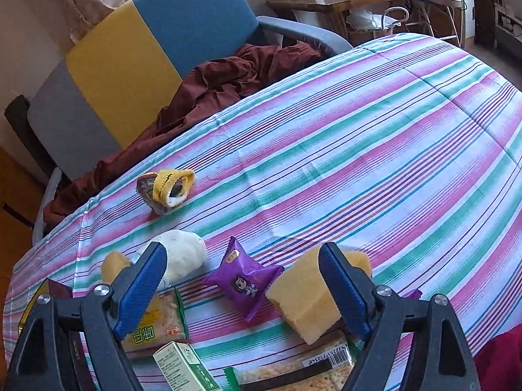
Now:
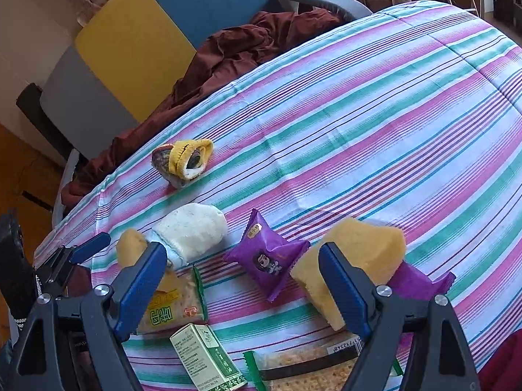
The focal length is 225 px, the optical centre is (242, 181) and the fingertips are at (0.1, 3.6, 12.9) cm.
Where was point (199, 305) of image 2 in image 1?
[180, 325]
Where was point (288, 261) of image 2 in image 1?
[263, 284]
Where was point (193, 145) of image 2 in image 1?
[176, 175]
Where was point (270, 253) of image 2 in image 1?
[247, 276]
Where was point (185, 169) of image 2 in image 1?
[167, 197]
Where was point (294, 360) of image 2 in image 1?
[272, 374]
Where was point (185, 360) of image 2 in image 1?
[167, 376]
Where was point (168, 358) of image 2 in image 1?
[150, 376]
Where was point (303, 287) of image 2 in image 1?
[278, 307]
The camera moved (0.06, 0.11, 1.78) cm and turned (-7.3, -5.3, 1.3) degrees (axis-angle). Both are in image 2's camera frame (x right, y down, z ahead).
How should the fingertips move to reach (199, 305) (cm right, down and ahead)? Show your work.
Match in image 1: (180, 325)
Lens distortion: too large to triangulate
Estimated depth ≈ 18.6 cm
Right of the camera ≈ -4.0 cm
Down from the camera ≈ 11.6 cm
Offset = (right, down, depth) - fingertips = (-4.0, 11.6, 18.6) - (0.1, 3.6, 12.9) = (-4.1, 8.0, 5.7) cm
Is that point where the fingertips would close? no
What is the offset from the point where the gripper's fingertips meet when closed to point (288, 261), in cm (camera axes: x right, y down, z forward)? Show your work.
Match in image 1: (263, 284)
Lens distortion: too large to triangulate
Estimated depth ≈ 16.8 cm
Right of the camera ≈ 3.7 cm
Down from the camera ≈ 6.3 cm
Offset = (right, down, depth) - fingertips = (3.7, 6.3, 16.8) - (0.1, 3.6, 12.9) = (3.6, 2.7, 3.9) cm
Is that point where the fingertips would close? no
